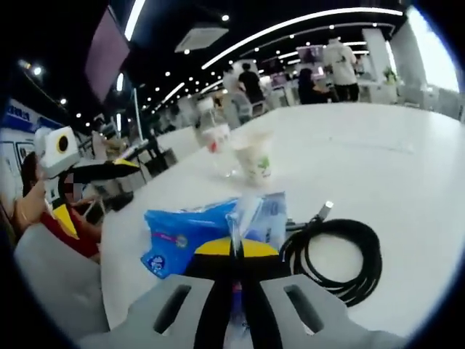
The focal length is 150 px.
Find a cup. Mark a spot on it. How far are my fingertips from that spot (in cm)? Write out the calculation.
Where the fingertips would meet: at (248, 234), depth ≈ 12.8 cm
Cup: at (252, 148), depth ≈ 24.3 cm
Ahead = object depth - fingertip depth = 24.3 - 12.8 = 11.5 cm
Right of the fingertips ≈ 1.6 cm
Down from the fingertips ≈ -9.2 cm
Distance = sqrt(ahead^2 + right^2 + down^2) = sqrt(11.5^2 + 1.6^2 + (-9.2)^2) = 14.8 cm
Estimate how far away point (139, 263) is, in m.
0.185
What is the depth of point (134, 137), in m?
0.598
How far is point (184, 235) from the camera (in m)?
0.142
